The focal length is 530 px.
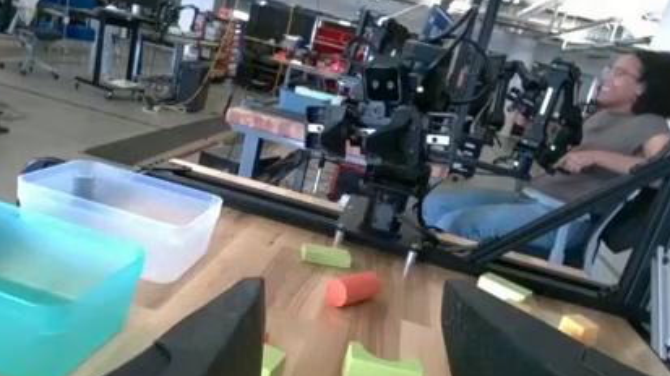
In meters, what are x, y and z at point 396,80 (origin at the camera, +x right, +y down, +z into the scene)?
(0.074, -0.130, 0.649)

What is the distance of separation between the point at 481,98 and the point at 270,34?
4.208 m

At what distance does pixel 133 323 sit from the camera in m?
0.436

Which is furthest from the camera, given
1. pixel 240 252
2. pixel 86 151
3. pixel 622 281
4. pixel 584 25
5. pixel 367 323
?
pixel 584 25

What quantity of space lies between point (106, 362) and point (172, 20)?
4.644m

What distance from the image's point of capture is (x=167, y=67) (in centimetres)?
482.7

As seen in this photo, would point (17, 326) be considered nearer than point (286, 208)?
Yes

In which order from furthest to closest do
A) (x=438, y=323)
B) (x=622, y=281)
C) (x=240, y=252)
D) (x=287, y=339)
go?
(x=622, y=281) → (x=240, y=252) → (x=438, y=323) → (x=287, y=339)

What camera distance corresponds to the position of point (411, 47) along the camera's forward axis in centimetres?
65.4

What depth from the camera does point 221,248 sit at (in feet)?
2.091

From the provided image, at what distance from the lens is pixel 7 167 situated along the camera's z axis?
122.46 inches

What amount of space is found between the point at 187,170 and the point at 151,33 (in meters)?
4.253

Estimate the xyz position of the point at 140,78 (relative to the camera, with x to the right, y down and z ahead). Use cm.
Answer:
(-179.3, -100.3, 480.9)

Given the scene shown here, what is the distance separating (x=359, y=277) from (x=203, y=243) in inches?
7.04

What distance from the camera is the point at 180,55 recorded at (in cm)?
457.9

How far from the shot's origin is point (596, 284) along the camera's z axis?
79.3cm

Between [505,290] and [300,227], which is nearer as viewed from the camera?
[505,290]

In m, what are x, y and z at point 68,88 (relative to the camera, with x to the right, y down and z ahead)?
(-2.487, -0.929, 4.841)

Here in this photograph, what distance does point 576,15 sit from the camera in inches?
173.73

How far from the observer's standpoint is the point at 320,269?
650 millimetres

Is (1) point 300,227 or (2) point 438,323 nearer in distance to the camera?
(2) point 438,323

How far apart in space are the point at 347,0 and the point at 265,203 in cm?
397.5

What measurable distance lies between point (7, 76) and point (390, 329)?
535.9cm
